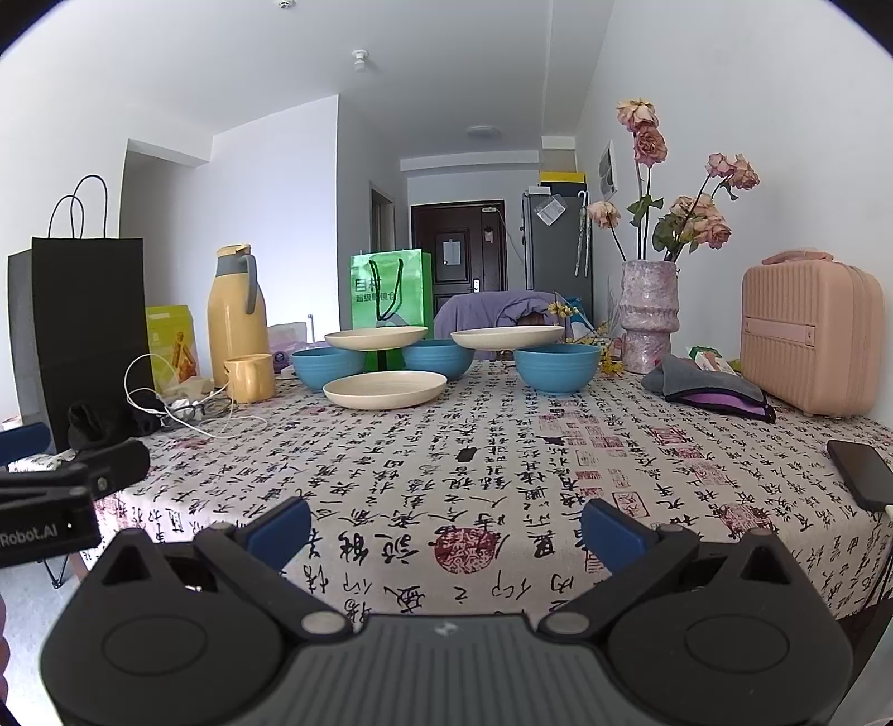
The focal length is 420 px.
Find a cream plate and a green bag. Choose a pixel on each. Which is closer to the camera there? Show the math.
Cream plate: pixel (519, 336), depth ≈ 61.1 cm
Green bag: pixel (392, 291), depth ≈ 87.4 cm
Comparison: 61.1 < 87.4
Closer to the camera: cream plate
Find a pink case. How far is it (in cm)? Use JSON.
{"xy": [788, 301], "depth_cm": 46.7}
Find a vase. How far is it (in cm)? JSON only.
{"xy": [649, 286], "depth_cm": 73.9}
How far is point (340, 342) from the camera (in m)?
0.685
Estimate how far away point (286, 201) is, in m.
2.862
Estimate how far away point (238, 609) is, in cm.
5.3
